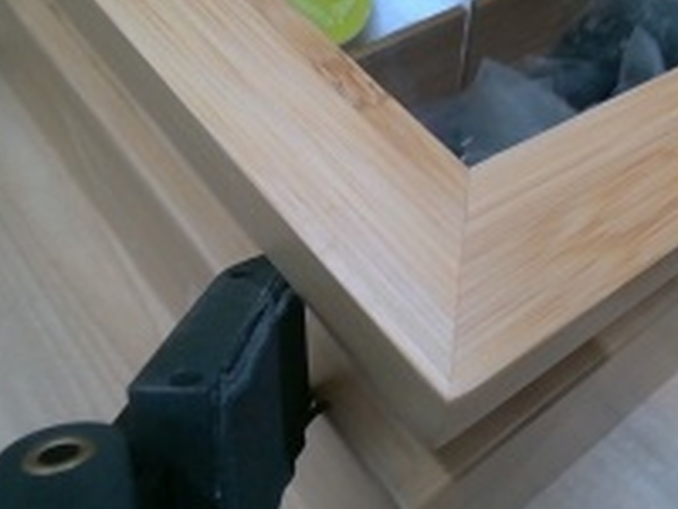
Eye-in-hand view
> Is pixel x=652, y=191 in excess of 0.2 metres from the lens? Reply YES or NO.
NO
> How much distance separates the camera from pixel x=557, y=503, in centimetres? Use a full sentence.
Pixel x=557, y=503 is at a depth of 16.9 centimetres.
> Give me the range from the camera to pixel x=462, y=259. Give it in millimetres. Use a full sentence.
In this image, the depth of pixel x=462, y=259 is roughly 81 millimetres.
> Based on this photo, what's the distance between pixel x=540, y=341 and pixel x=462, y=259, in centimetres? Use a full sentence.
Pixel x=462, y=259 lies at a distance from pixel x=540, y=341 of about 1.3 centimetres.
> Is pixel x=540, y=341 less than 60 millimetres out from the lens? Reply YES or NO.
NO
